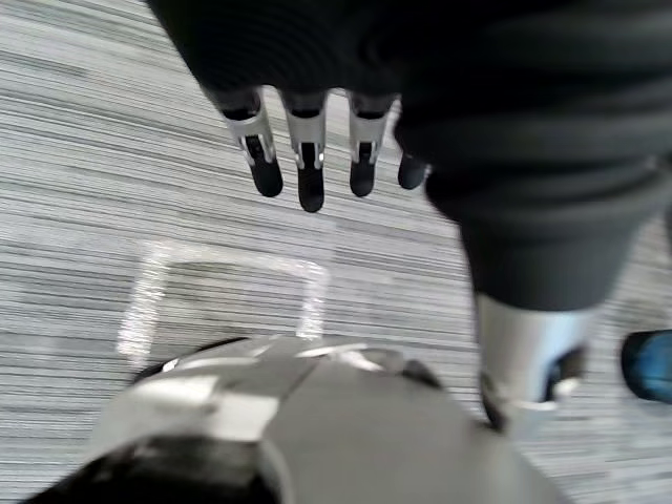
In this picture, how far from the camera is the surface at (125, 130) (millimetres)? Just the number. -> 519
Report the depth value at the surface at (90, 186). [millimetres] Just the number. -> 488
Does the gap between the lens and the surface at (319, 69) exceed 40 millimetres? True or false? -> true
distance from camera to the surface at (342, 418) (millimetres)? Just the number. -> 150
Estimate the distance that separates the surface at (125, 130) and the surface at (233, 380). [millimetres] Just the number. -> 516
i need the depth for the surface at (117, 24)
[millimetres] Just the number. -> 543
